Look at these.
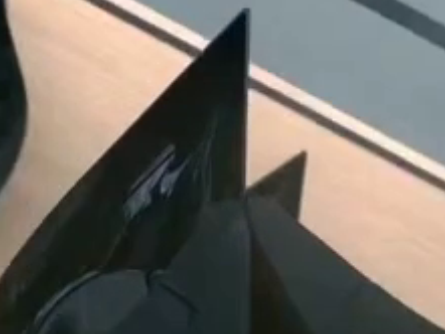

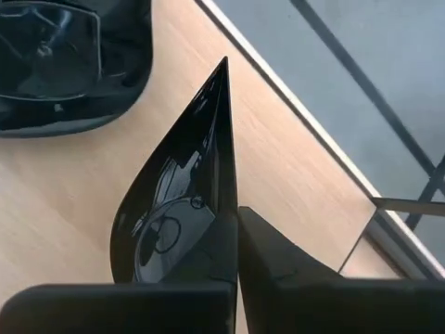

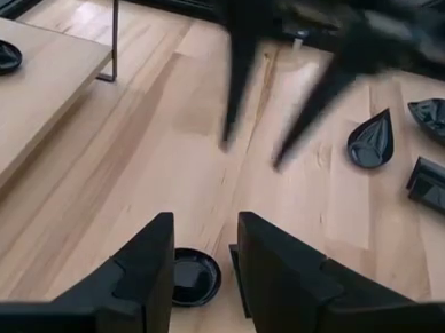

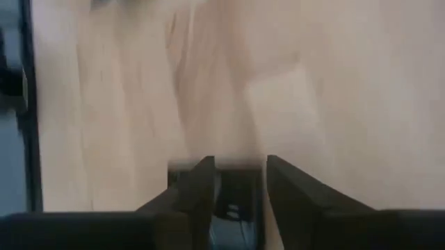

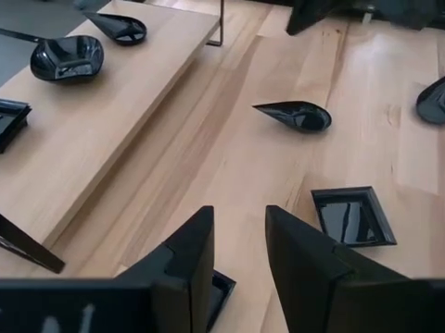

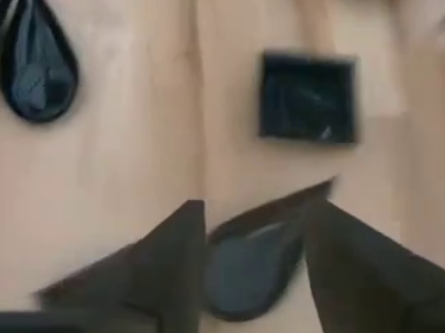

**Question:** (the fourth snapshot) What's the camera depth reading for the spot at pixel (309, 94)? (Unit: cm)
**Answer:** around 14.4 cm

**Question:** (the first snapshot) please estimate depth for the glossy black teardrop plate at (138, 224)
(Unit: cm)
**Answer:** around 12.8 cm

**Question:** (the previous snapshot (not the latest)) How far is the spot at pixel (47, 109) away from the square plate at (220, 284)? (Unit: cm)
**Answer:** around 26.8 cm

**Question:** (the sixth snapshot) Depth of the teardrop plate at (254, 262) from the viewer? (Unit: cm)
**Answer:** around 24.4 cm

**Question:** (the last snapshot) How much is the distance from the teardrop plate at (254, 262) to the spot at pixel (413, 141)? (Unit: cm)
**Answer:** around 13.1 cm

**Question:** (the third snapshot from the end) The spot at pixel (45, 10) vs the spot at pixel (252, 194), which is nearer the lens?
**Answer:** the spot at pixel (252, 194)

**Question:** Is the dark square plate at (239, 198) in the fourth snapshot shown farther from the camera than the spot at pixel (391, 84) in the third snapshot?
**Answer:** no

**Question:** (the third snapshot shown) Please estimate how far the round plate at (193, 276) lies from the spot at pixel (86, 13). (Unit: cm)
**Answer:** around 47.2 cm

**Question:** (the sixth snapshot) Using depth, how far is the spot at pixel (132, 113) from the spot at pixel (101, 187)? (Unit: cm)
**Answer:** around 5.0 cm

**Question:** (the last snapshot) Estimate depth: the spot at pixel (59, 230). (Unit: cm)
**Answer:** around 25.4 cm

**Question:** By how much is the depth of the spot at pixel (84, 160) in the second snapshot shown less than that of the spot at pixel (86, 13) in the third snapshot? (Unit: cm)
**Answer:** 43.7 cm

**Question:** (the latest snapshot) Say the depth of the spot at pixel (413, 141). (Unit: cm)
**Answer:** around 29.0 cm

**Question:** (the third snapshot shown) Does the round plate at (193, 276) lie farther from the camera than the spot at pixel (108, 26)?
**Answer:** no

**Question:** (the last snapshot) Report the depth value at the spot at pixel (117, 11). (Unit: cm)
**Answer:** around 30.6 cm

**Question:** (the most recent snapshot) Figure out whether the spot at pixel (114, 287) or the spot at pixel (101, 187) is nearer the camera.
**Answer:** the spot at pixel (114, 287)

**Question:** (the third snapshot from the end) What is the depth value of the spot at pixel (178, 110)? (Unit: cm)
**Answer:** around 17.2 cm

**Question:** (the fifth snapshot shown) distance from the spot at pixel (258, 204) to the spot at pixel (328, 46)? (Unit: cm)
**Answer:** around 31.8 cm

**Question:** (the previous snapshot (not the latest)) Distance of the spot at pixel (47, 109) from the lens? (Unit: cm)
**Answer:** around 33.3 cm

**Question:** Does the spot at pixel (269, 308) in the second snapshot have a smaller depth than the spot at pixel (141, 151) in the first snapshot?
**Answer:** yes

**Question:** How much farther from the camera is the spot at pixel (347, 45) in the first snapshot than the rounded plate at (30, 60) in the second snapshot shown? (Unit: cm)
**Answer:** 130.3 cm

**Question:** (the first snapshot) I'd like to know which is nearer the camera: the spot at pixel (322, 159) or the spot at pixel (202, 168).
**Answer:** the spot at pixel (202, 168)

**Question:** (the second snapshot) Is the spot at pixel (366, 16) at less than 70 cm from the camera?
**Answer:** no

